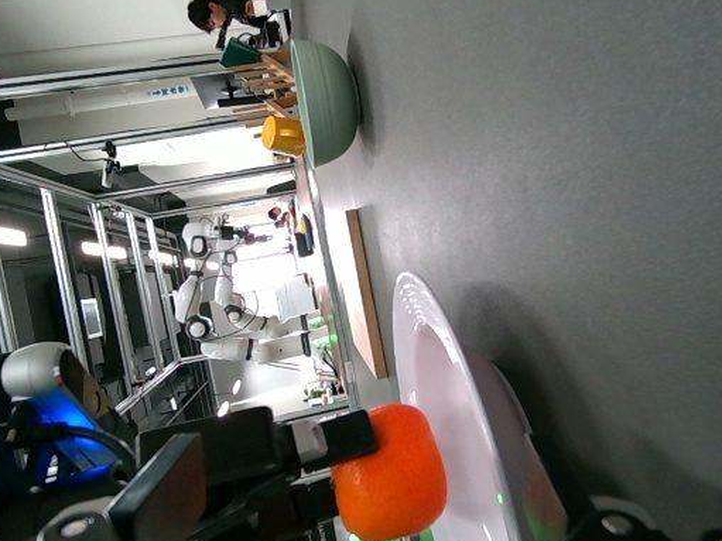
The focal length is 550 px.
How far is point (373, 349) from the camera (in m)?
0.747
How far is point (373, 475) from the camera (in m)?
0.257
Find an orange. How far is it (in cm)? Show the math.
Pixel: (393, 489)
Edge pixels: (371, 410), (403, 536)
Apparent size = √((403 − 371)² + (536 − 410)²) = 130 px
True size ≈ 6.1 cm
Distance = focal length × true size / apparent size = 550 × 6.1 / 130 = 25.8 cm
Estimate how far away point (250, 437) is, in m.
0.255
